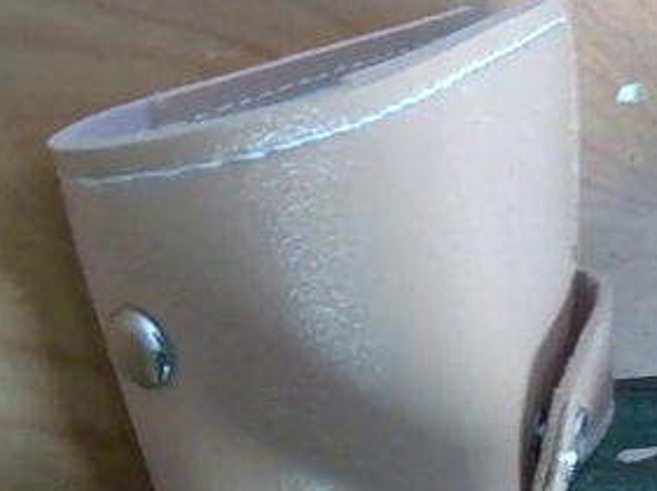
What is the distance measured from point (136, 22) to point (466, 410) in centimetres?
4.8

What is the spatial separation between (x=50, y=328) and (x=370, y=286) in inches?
1.13

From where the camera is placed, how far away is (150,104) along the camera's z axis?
0.087 m

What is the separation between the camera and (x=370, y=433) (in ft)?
0.267

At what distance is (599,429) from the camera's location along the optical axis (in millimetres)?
126

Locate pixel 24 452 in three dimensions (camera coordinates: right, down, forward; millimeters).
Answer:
(-27, 18, 82)

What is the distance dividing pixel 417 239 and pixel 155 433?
0.029 m

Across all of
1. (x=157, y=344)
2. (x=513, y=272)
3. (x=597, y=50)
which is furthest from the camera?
(x=597, y=50)

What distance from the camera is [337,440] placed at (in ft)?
0.263

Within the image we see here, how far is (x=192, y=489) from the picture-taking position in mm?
82

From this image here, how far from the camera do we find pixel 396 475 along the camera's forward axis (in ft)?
0.277

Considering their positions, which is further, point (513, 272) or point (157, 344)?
point (513, 272)

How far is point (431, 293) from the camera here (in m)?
0.083

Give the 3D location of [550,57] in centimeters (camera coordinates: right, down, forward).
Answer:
(2.5, -2.1, 10.4)

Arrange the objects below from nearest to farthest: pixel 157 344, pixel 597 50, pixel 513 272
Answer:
pixel 157 344 < pixel 513 272 < pixel 597 50

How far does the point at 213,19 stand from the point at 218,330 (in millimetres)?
35

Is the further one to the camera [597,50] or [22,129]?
[597,50]

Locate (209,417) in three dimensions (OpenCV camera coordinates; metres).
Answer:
(-0.010, 0.015, 0.078)

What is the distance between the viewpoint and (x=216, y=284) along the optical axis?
0.240 feet

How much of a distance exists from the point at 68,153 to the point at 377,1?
52mm

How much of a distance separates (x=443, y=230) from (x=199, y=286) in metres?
0.023

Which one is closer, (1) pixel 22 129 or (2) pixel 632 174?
(1) pixel 22 129

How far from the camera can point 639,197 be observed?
17.6cm
